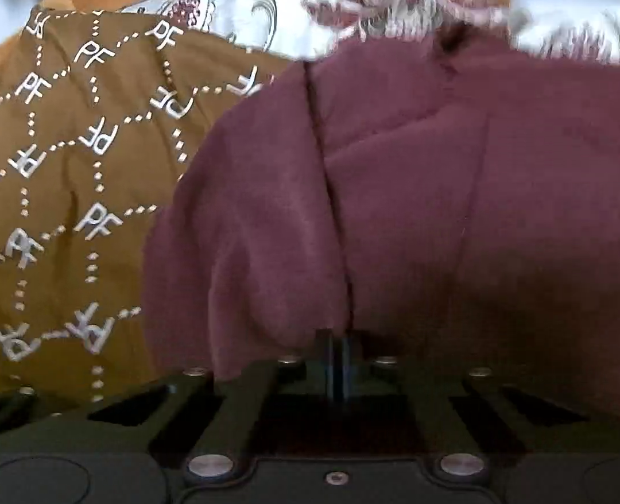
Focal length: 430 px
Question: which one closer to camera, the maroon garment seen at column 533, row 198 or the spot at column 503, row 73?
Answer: the maroon garment seen at column 533, row 198

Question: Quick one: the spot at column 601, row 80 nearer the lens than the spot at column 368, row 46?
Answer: yes

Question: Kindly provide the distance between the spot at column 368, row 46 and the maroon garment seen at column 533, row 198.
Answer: 16.3 cm

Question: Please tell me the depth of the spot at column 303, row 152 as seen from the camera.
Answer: 20.7 cm

